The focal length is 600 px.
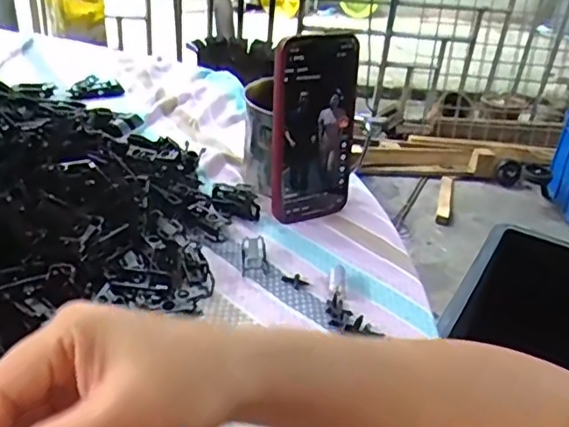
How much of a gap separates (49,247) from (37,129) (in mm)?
102

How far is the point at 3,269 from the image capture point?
372mm

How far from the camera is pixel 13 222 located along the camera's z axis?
0.390 m

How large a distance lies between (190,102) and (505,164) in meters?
2.102

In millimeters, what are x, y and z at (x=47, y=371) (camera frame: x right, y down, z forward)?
(-88, 59, 223)

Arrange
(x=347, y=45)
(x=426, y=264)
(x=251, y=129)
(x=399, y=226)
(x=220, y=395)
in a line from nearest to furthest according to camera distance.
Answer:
(x=220, y=395) < (x=347, y=45) < (x=251, y=129) < (x=426, y=264) < (x=399, y=226)

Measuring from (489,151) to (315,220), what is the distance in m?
2.396

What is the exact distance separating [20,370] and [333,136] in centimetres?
36.0

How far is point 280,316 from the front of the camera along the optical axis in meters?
0.429

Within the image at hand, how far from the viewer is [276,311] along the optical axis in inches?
17.00

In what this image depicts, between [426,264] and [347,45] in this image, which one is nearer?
[347,45]

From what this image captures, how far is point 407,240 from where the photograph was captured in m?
2.128

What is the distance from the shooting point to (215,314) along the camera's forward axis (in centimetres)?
42.0

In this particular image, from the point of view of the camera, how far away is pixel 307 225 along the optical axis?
53.3 centimetres

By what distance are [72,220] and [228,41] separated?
2309mm

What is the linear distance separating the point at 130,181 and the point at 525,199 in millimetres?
2278

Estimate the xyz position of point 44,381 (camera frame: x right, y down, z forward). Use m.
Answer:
(-0.089, 0.063, 0.223)

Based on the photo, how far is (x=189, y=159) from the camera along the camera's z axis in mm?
568

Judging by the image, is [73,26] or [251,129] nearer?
[251,129]

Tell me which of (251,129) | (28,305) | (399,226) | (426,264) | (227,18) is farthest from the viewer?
(227,18)

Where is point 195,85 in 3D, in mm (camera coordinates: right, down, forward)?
(-118, -170, 793)

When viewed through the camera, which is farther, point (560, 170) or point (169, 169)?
point (560, 170)

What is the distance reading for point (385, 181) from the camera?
2.597 meters
